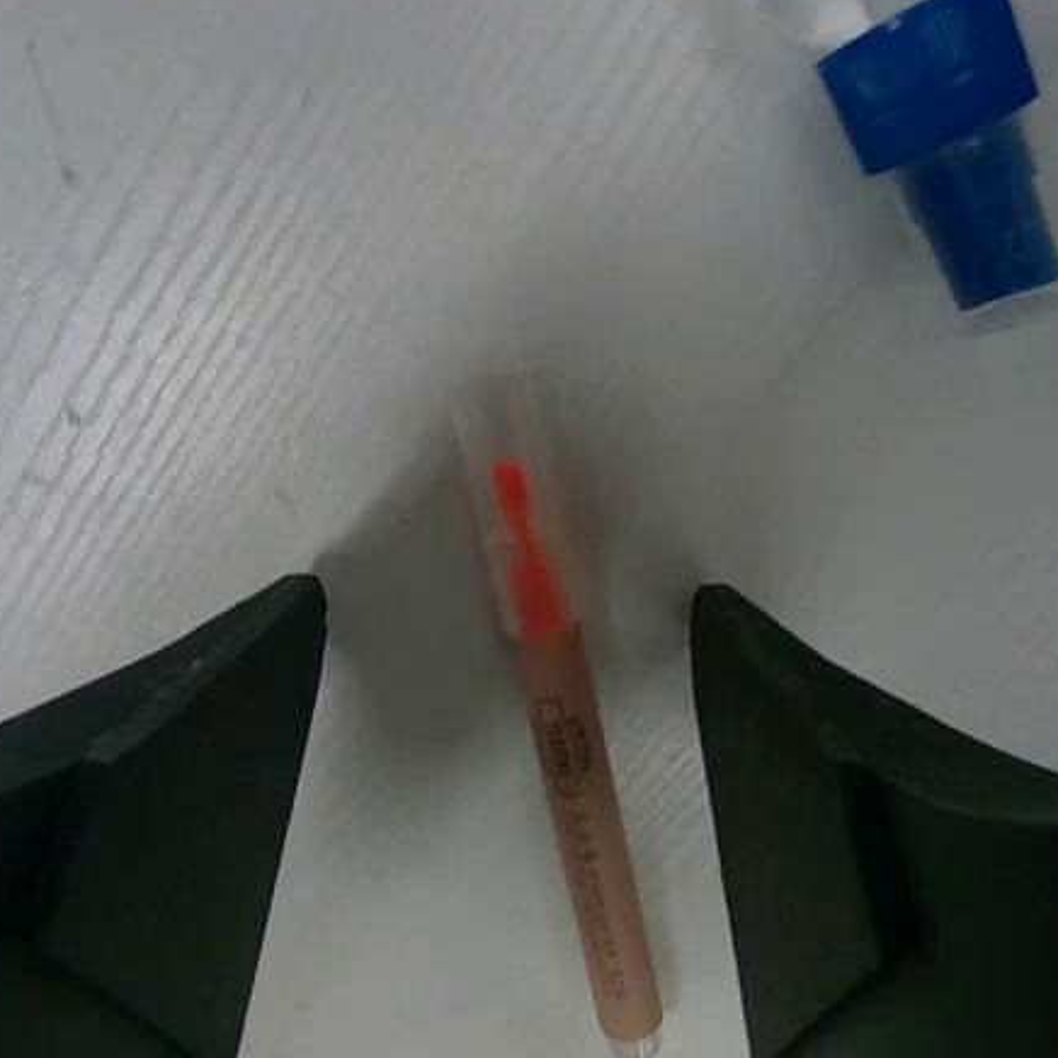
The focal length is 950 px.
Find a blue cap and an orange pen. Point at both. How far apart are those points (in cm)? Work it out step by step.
Blue cap: at (930, 86), depth ≈ 10.7 cm
Orange pen: at (505, 416), depth ≈ 14.2 cm
Gap across the image ≈ 6.1 cm
Depth gap = 14.2 - 10.7 = 3.5 cm
Straight-line distance = sqrt(gap across the image^2 + depth gap^2) = sqrt(6.1^2 + 3.5^2) = 7.0 cm
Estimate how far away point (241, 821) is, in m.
0.112
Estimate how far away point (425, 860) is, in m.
0.161
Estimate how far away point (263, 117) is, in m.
0.132
